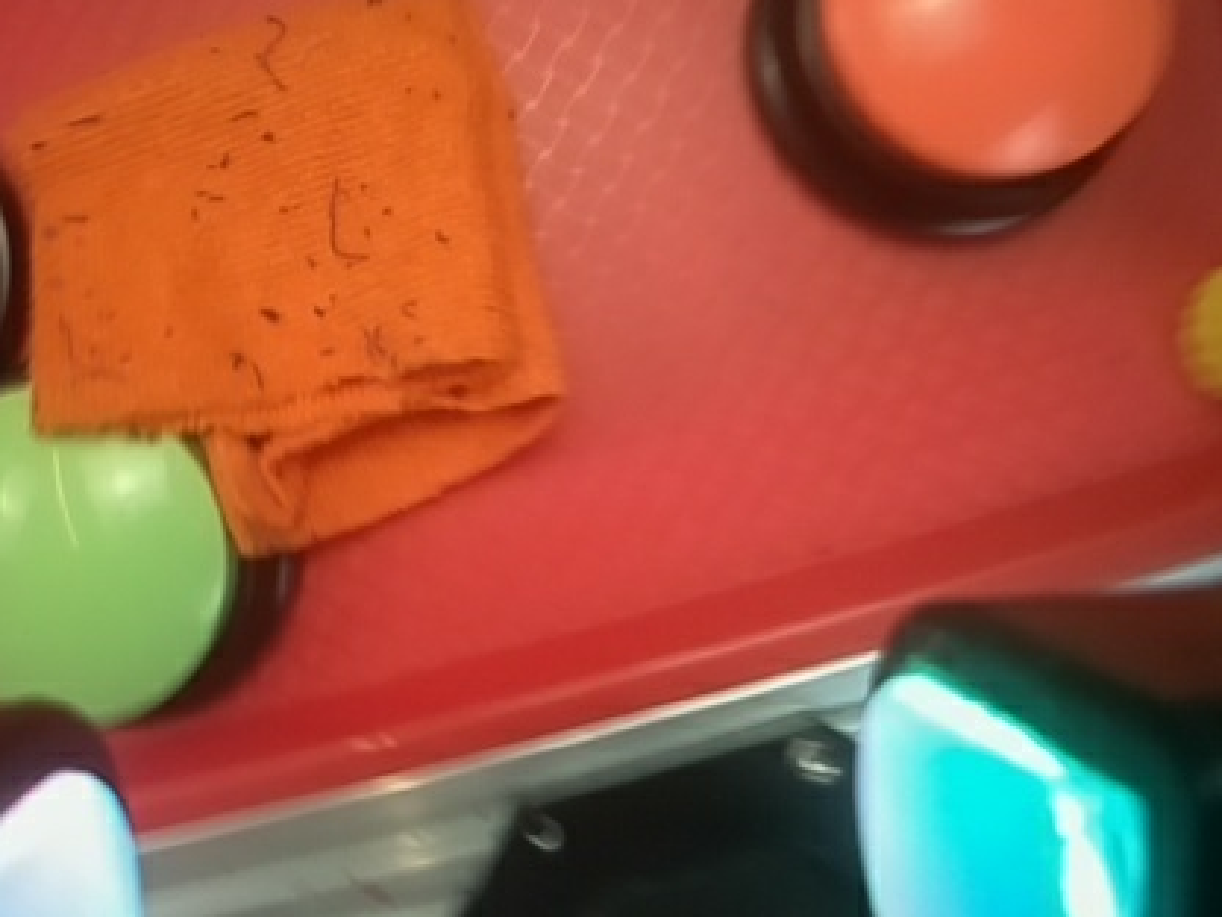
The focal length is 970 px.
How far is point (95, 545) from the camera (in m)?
0.191
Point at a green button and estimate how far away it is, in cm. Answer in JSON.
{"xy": [71, 568], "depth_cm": 19.1}
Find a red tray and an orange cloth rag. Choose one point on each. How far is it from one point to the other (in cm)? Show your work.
Red tray: at (829, 421), depth ≈ 22.3 cm
Orange cloth rag: at (280, 260), depth ≈ 20.5 cm
Offset in the image plane ≈ 12.7 cm
Depth offset = 22.3 - 20.5 = 1.8 cm
Straight-line distance = sqrt(offset in the image plane^2 + depth offset^2) = sqrt(12.7^2 + 1.8^2) = 12.8 cm
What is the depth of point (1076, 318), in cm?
22.2
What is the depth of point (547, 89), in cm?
22.4
